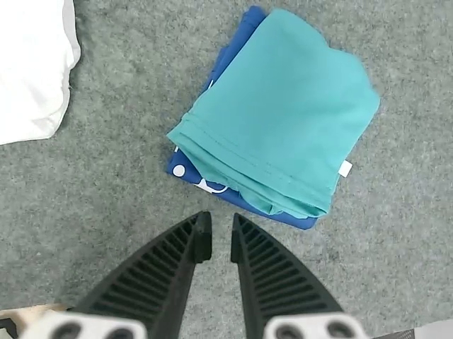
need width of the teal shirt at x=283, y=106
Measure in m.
~0.142 m.
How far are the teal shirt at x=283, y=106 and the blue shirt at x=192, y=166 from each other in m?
~0.094 m.
